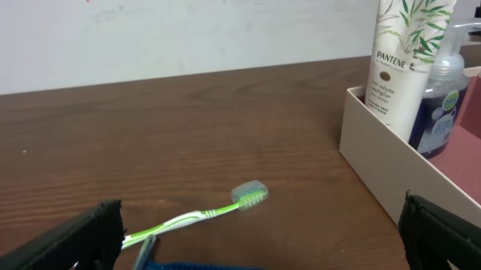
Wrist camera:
closer_to_gripper the box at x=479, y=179 vs the Pantene tube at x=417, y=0 - the Pantene tube
the bottle at x=447, y=85 camera distance - 30.4 centimeters
fingertip distance (the toothbrush) - 23.0 centimeters
the bottle at x=447, y=85 left-right relation to gripper - right
